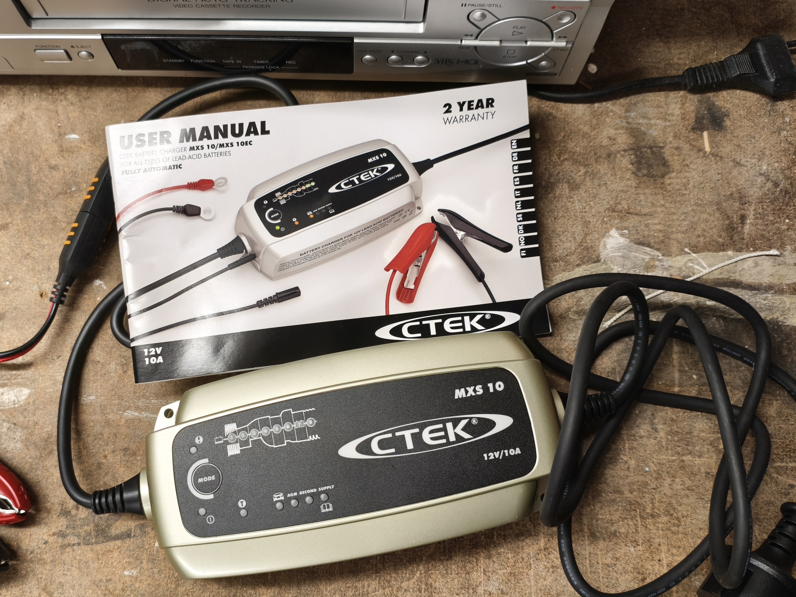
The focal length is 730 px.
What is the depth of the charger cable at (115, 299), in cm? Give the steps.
Endpoints: (242, 75), (77, 504)
Physical size: about 23.0 cm
Size in pixels = sqrt((242 - 77)^2 + (504 - 75)^2) = 460 px
Distance from the camera = focal length * physical size / size in pixels = 730 * 23.0 / 460 = 36.5 cm
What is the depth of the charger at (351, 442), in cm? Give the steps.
Endpoints: (143, 496), (562, 412)
Physical size: about 19.8 cm
Size in pixels = sqrt((562 - 143)^2 + (496 - 412)^2) = 427 px
Distance from the camera = focal length * physical size / size in pixels = 730 * 19.8 / 427 = 33.9 cm
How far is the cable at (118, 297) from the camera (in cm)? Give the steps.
Endpoints: (236, 74), (74, 501)
Physical size: about 22.8 cm
Size in pixels = sqrt((236 - 74)^2 + (501 - 74)^2) = 457 px
Distance from the camera = focal length * physical size / size in pixels = 730 * 22.8 / 457 = 36.4 cm
